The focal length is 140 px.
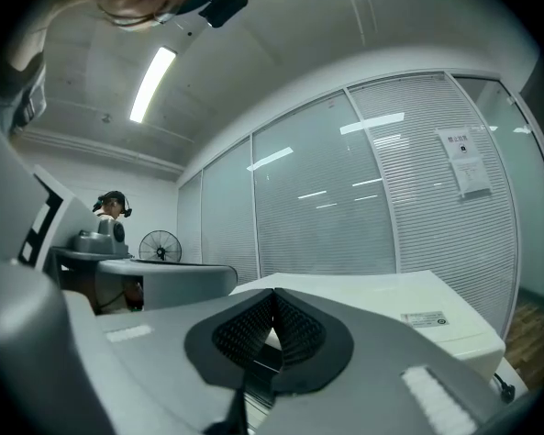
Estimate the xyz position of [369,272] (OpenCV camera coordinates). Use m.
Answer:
(0.599, 0.335, 0.712)

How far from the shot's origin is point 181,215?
2.40m

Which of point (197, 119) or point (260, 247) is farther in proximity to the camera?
point (197, 119)

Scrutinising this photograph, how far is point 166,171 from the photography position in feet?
8.22

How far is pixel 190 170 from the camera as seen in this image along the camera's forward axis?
2328 millimetres

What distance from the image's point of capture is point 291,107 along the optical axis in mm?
1174

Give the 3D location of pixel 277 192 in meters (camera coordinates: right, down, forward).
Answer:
(0.047, -0.218, 1.180)

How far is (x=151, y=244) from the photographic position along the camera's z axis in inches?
78.36

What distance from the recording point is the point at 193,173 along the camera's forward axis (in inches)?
87.61

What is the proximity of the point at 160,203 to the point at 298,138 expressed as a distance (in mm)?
2811

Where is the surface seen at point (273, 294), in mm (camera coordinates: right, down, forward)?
(1, 59, 98)

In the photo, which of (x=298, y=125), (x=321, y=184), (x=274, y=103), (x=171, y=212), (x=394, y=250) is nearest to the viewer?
(x=394, y=250)

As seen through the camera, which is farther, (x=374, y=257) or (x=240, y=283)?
(x=240, y=283)

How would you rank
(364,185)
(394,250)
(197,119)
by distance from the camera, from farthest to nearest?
(197,119), (364,185), (394,250)

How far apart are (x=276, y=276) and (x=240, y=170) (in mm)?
1362

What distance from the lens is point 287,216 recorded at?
1.10 metres

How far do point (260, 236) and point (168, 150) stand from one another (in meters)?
2.86

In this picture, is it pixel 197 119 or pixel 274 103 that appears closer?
pixel 274 103

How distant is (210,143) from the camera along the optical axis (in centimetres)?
199.6

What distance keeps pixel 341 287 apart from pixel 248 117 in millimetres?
1984

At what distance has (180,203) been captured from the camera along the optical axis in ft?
8.16

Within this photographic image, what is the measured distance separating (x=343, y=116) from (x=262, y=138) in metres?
0.82

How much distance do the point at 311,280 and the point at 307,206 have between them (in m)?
0.75
